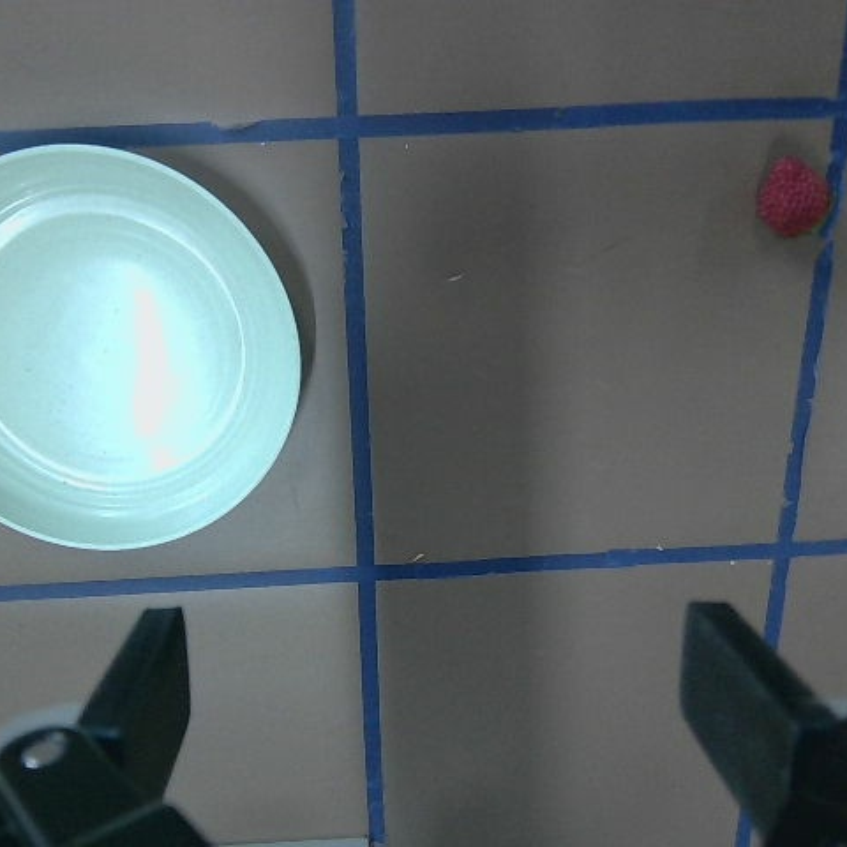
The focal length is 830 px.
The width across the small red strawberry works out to 3.1cm.
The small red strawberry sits 38.5cm from the camera.
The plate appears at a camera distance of 41.7cm.
